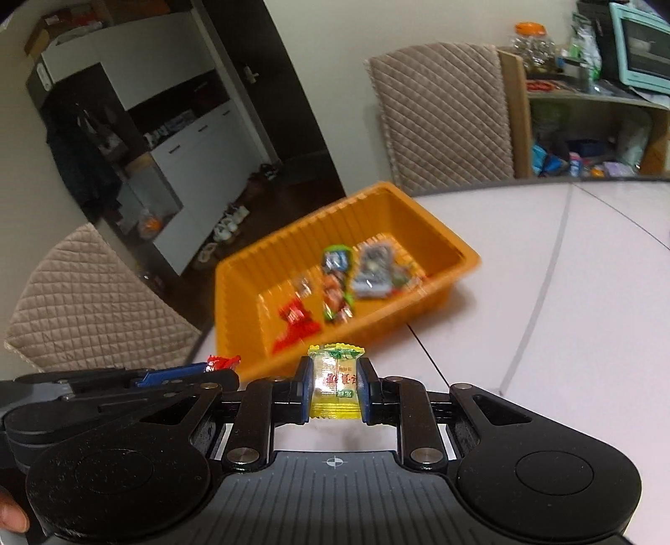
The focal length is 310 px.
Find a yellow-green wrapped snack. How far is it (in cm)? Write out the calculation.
Position in the image: (335, 384)
Endpoints: (335, 419), (336, 343)
Size in the image = √((336 - 335)² + (419 - 343)²) = 76 px
Real size ≈ 3.5 cm
Distance = focal length · real size / size in the image = 310 · 3.5 / 76 = 14.3 cm
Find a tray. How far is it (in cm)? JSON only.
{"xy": [416, 208], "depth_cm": 35.3}
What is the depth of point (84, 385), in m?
0.135
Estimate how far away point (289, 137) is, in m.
2.848
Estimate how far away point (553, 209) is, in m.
0.366
